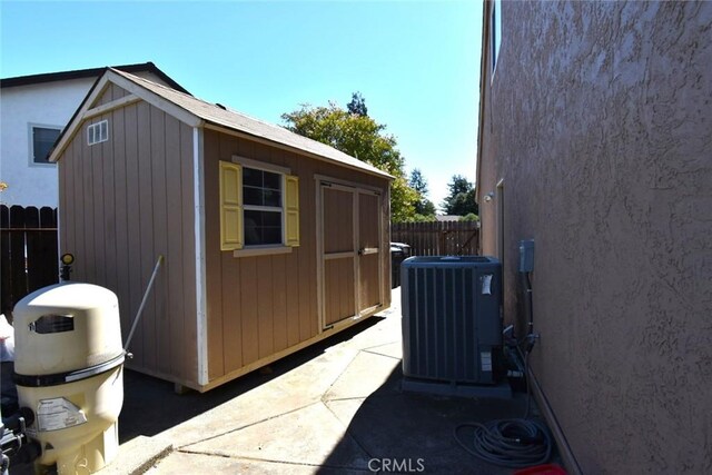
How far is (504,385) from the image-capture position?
3.64m

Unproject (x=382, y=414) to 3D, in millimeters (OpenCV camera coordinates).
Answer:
(215, 1456, 3350)

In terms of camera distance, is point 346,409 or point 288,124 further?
point 288,124

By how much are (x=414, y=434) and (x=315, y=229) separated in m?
2.85

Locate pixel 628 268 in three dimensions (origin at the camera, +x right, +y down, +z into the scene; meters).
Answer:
(1.05, 0.12, 1.56)

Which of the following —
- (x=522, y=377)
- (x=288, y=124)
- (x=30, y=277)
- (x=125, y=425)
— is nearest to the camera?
(x=125, y=425)

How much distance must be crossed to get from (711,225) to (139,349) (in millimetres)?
4548

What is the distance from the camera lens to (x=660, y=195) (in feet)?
4.37

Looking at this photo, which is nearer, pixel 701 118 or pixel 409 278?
pixel 701 118

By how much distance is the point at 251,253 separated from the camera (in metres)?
4.15

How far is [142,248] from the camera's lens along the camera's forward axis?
4047mm

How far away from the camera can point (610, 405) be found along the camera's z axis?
1.78 metres

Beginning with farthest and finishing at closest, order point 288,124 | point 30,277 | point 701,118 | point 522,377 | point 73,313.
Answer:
point 288,124 > point 30,277 > point 522,377 > point 73,313 > point 701,118

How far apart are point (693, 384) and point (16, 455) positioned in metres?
2.96

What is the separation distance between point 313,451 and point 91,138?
404 cm

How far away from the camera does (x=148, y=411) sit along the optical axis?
11.4ft

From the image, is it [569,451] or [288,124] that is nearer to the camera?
[569,451]

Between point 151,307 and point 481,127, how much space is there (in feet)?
31.8

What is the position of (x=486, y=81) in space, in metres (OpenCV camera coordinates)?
(2.90, -3.45, 9.02)

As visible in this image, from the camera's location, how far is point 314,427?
3.16 m

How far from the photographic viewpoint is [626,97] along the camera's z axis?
157cm

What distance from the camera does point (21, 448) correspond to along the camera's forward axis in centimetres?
215

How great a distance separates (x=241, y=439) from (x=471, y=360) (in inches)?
79.3
